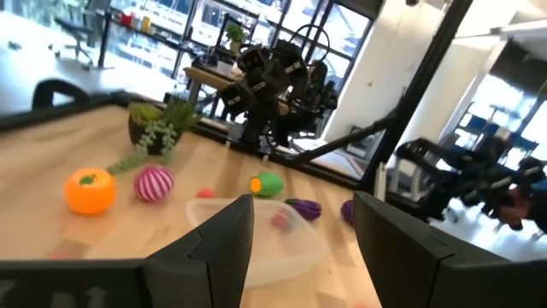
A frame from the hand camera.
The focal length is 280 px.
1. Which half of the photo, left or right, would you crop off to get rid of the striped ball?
left
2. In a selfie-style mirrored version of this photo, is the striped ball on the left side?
no
